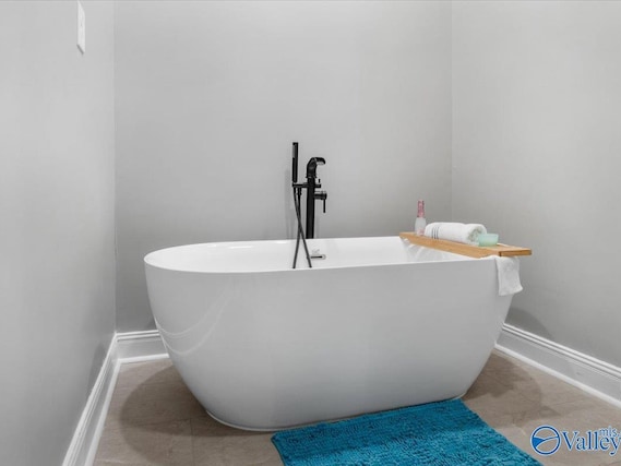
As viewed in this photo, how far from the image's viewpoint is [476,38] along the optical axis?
2493mm

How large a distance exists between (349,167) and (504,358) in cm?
134

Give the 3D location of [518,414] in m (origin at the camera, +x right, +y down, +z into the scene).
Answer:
(0.81, 0.71, 1.65)

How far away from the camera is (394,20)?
2535 mm

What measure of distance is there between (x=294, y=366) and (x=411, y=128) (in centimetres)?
178

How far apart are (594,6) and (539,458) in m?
1.83

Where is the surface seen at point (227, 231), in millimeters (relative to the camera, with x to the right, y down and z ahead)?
(-450, -6, 2228)

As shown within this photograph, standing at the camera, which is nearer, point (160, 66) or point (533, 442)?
point (533, 442)

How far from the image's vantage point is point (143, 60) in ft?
6.75

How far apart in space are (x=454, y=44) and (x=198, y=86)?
1645mm

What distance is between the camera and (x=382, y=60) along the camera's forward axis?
2.52 meters

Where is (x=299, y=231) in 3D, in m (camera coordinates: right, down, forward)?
(-0.05, -0.01, 1.96)

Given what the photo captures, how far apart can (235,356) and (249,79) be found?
153cm

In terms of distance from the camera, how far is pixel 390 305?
148 centimetres

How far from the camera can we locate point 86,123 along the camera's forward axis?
1420 mm

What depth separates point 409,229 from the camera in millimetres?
2628

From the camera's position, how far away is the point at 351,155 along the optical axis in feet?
8.10

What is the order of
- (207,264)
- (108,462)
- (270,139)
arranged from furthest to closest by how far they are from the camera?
(270,139), (207,264), (108,462)

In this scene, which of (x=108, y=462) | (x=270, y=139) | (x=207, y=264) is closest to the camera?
(x=108, y=462)

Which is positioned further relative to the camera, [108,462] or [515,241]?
[515,241]

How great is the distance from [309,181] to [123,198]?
3.10 feet

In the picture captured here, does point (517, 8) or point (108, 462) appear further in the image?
point (517, 8)

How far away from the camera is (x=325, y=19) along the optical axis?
2.38 metres
